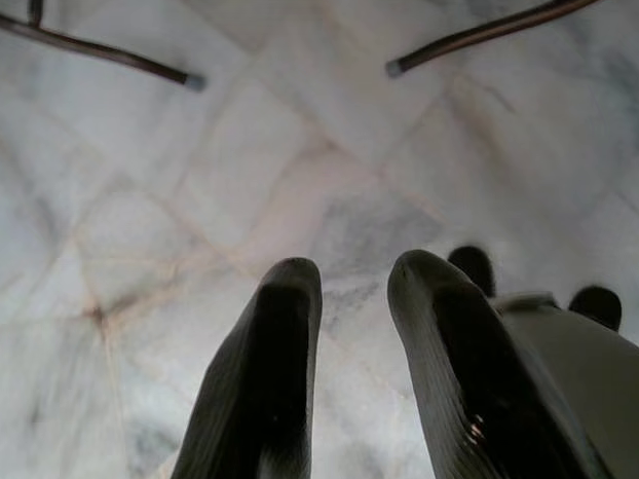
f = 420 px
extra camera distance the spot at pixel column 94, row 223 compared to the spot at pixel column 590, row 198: 14 cm
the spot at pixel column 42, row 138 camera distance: 84 cm
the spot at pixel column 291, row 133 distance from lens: 69 cm
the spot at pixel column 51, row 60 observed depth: 85 cm
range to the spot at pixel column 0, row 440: 77 cm
